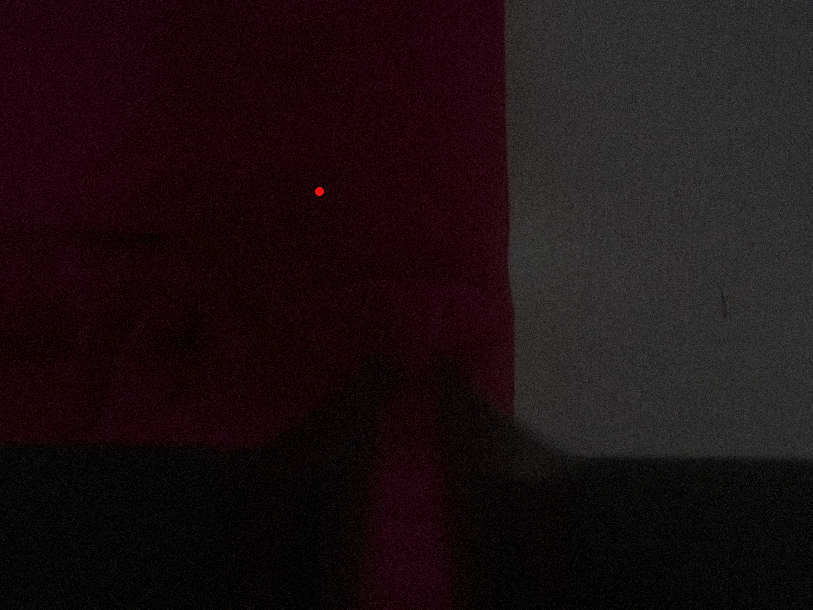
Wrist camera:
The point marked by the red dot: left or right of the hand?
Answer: Left
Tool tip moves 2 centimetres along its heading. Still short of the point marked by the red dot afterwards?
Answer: Yes
